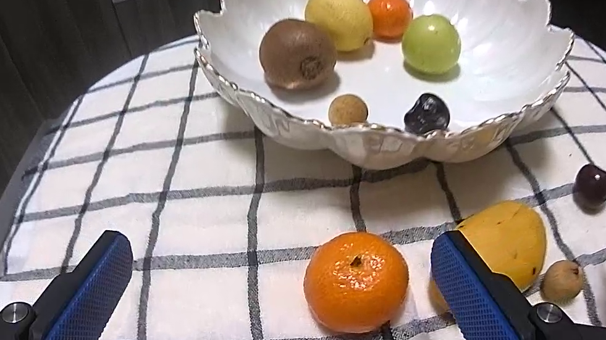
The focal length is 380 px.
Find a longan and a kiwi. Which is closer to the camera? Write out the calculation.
Longan: at (563, 281), depth ≈ 13.9 cm
Kiwi: at (298, 53), depth ≈ 26.4 cm
Depths: 13.9 < 26.4
Answer: longan
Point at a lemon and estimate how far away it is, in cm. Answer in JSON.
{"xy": [338, 16], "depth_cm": 29.6}
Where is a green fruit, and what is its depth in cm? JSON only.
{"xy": [431, 45], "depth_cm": 26.9}
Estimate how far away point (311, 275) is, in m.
0.159
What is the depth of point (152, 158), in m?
0.271
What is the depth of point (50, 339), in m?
0.058
